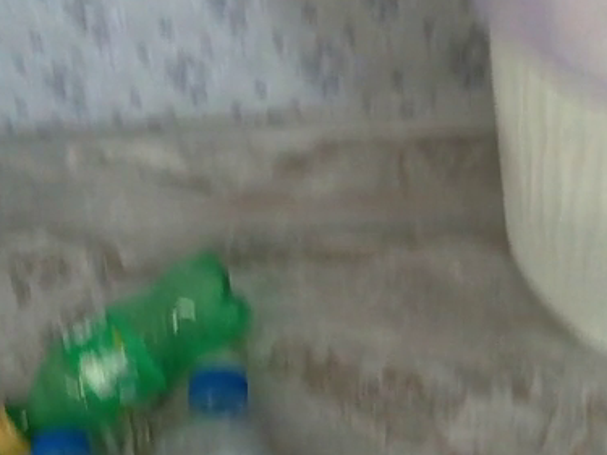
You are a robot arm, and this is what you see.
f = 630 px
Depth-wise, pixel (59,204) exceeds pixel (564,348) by 182mm.
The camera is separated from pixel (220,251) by 457mm.
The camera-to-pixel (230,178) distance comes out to 502mm.
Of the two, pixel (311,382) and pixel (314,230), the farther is pixel (314,230).
